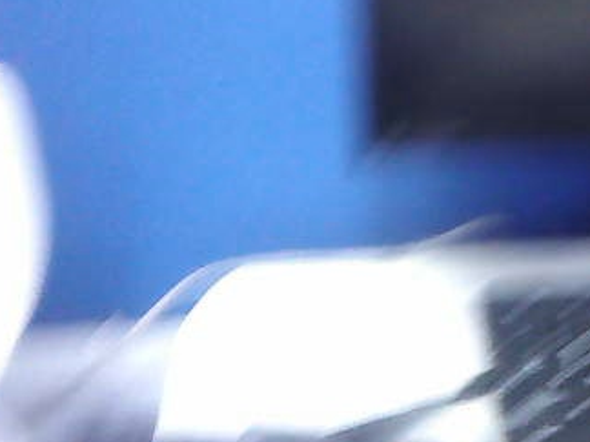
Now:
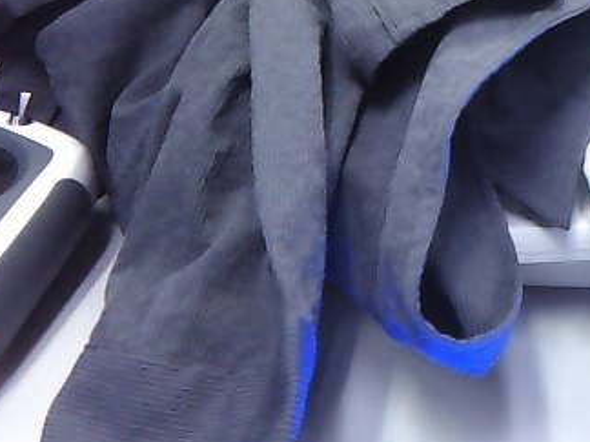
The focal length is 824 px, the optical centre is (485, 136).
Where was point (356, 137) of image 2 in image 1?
out of view
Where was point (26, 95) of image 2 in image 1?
out of view
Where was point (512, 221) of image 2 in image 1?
out of view
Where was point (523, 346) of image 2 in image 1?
out of view
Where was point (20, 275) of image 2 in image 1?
out of view
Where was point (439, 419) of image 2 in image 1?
out of view
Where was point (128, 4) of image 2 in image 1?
out of view
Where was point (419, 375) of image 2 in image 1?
out of view
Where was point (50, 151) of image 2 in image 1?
out of view
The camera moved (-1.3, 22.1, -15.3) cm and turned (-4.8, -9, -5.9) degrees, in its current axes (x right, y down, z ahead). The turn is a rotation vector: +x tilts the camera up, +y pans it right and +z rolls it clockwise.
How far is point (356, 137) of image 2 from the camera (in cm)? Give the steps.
Same point in image 1: out of view, so can't triangulate
Estimated depth ≈ 26.9 cm
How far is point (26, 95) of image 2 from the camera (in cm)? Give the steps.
Same point in image 1: out of view, so can't triangulate
Estimated depth ≈ 36.6 cm
